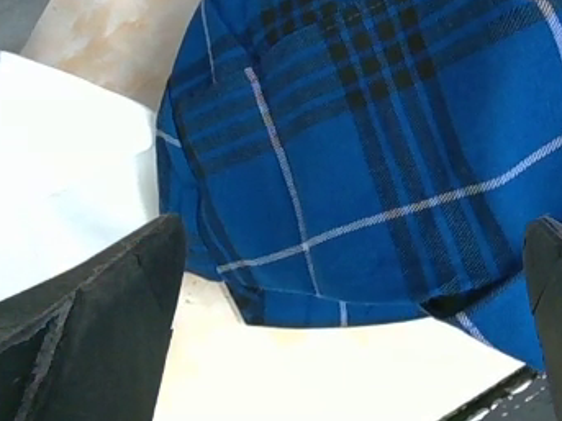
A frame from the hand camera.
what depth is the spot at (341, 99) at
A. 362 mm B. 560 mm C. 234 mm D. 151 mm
C
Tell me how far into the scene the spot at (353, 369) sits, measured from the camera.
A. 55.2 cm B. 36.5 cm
B
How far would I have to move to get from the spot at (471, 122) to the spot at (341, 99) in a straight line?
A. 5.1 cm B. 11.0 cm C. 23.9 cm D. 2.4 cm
A
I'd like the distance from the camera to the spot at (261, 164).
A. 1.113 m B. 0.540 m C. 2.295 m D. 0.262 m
D
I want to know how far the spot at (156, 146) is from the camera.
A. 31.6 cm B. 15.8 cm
A
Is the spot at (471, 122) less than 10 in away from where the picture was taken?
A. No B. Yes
B
